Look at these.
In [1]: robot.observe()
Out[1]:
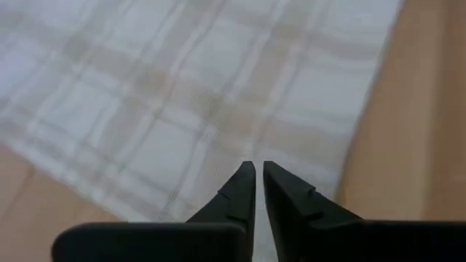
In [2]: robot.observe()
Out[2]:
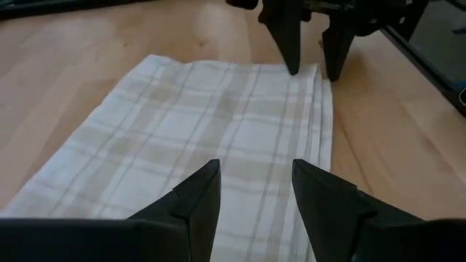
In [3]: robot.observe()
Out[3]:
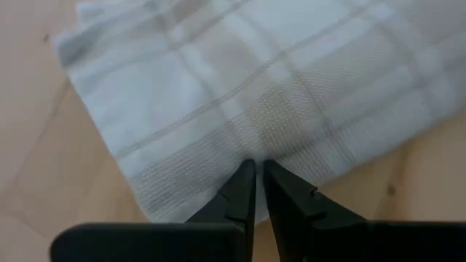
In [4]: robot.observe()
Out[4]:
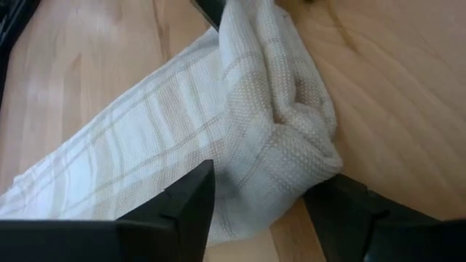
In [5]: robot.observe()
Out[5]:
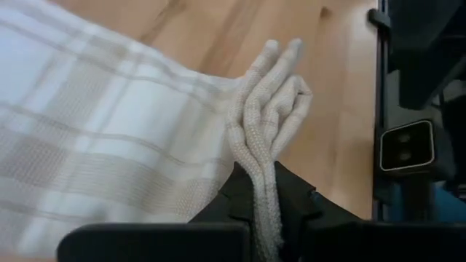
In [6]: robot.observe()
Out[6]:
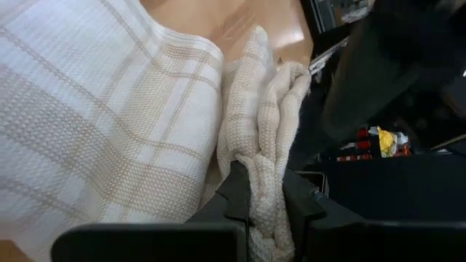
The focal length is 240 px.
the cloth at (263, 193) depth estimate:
8 centimetres
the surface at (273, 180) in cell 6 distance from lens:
8 centimetres
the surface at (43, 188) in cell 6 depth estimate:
9 centimetres
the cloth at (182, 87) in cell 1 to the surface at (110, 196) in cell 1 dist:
9 centimetres
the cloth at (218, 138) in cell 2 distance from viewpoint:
23 centimetres
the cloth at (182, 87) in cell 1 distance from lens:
17 centimetres
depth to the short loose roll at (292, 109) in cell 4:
9 centimetres
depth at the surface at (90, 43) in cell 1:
19 centimetres
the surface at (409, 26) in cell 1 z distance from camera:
17 centimetres
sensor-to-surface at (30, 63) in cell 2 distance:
38 centimetres
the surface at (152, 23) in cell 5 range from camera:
19 centimetres
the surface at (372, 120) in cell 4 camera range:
10 centimetres
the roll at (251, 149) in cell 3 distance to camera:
11 centimetres
